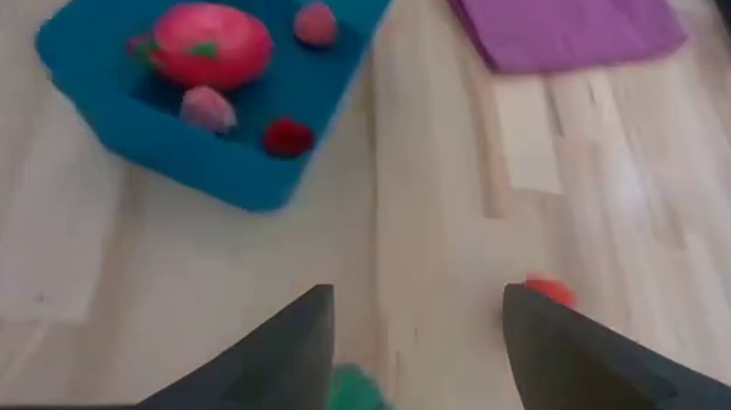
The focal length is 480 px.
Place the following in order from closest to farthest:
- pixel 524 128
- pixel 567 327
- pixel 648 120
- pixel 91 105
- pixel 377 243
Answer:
pixel 567 327, pixel 91 105, pixel 377 243, pixel 524 128, pixel 648 120

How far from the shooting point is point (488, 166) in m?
0.320

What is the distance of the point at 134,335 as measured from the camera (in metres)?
0.221

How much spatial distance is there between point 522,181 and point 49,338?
0.280m

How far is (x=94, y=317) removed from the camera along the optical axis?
0.724 feet

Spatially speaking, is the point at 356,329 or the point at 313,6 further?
the point at 313,6

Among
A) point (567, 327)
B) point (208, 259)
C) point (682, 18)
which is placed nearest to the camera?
point (567, 327)

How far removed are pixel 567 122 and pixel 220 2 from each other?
0.866 ft

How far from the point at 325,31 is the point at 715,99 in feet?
1.187

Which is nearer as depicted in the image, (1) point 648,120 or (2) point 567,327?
(2) point 567,327

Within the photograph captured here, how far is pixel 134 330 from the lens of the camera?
0.729 ft

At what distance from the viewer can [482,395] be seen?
0.817 feet

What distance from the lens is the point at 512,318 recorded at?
3.85 inches

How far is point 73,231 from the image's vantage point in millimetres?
236

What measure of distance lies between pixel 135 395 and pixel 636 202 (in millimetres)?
338

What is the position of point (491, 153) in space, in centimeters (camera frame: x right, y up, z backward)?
(8.7, 3.5, -32.7)

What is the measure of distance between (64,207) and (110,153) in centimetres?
3.7

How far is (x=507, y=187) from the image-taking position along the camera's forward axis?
0.317 metres

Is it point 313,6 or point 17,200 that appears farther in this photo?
point 313,6

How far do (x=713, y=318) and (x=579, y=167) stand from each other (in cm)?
13.5

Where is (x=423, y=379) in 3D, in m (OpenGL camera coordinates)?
(0.030, -0.091, -0.245)

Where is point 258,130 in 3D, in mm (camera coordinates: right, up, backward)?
(-63, 44, -286)

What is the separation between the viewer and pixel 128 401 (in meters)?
0.209
